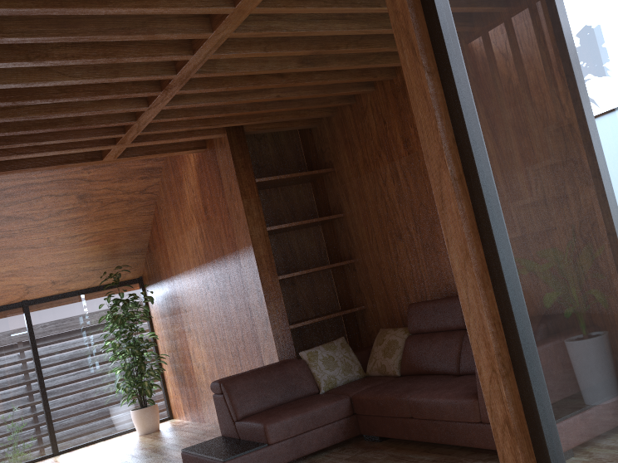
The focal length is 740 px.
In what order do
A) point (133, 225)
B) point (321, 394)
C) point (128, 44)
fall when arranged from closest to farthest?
point (128, 44)
point (321, 394)
point (133, 225)

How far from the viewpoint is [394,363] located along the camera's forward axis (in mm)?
4935

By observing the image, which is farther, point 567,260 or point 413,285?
point 413,285

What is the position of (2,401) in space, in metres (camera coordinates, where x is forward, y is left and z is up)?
(7.36, 2.93, -1.63)

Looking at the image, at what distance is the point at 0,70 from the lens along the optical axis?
358 cm

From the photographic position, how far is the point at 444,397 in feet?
12.7

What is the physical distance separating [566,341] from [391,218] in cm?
338

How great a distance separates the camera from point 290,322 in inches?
236

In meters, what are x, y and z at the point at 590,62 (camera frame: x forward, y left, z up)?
(1.78, -0.70, 0.42)

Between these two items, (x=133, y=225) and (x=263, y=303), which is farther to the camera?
(x=133, y=225)

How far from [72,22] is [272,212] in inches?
121

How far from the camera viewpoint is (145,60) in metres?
3.66

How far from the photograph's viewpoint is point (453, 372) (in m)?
4.39

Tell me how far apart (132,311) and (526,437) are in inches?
224

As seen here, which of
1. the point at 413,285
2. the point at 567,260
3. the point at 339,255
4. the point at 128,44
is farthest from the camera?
the point at 339,255

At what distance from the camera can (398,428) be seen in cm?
428

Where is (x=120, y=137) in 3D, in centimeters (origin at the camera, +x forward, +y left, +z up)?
(508, 127, 64)

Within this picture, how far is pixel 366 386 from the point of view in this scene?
4.83m

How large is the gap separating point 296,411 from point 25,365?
13.1 feet

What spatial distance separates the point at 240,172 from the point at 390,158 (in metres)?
1.15

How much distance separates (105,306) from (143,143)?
3.14 meters

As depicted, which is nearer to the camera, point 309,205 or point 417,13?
point 417,13

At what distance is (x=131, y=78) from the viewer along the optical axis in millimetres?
3882
